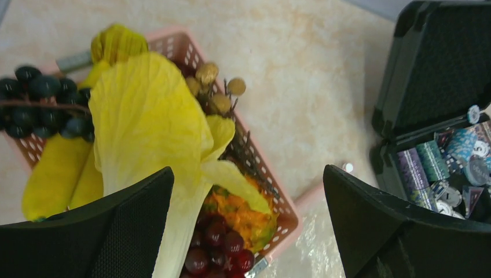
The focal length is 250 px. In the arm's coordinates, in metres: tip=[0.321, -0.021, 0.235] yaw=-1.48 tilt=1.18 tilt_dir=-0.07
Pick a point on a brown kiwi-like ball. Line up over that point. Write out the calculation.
Brown kiwi-like ball: pixel (235, 87)
Spot straight below the gripper: (226, 180)
Gap right in the image ≈ 0.027 m
Gap up in the image ≈ 0.118 m
Image right, in the arm's axes = (cos(yaw), sin(yaw)) = (cos(-1.48), sin(-1.48)) = (0.091, -0.996)
Image up, in the arm's axes = (-sin(yaw), cos(yaw)) = (0.996, 0.091)
Move = gap right × image right + gap up × image up = 0.027 × (0.091, -0.996) + 0.118 × (0.996, 0.091) = (0.120, -0.016) m
New position = tip + move = (0.321, -0.021) + (0.120, -0.016) = (0.441, -0.037) m
Length of the move = √(0.120² + (-0.016)²) = 0.121 m
Lined up to begin with (within 0.02 m)? 0.121 ≥ 0.02, so no
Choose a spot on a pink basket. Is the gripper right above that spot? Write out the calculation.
Pink basket: pixel (171, 40)
Spot straight below the gripper: (226, 180)
Gap right in the image ≈ -0.051 m
Gap up in the image ≈ 0.175 m
Image right, in the arm's axes = (cos(yaw), sin(yaw)) = (cos(-1.48), sin(-1.48)) = (0.091, -0.996)
Image up, in the arm's axes = (-sin(yaw), cos(yaw)) = (0.996, 0.091)
Move = gap right × image right + gap up × image up = -0.051 × (0.091, -0.996) + 0.175 × (0.996, 0.091) = (0.170, 0.067) m
New position = tip + move = (0.321, -0.021) + (0.170, 0.067) = (0.491, 0.046) m
Length of the move = √(0.170² + 0.067²) = 0.183 m
Lined up (within 0.02 m)? 0.183 ≥ 0.02, so no
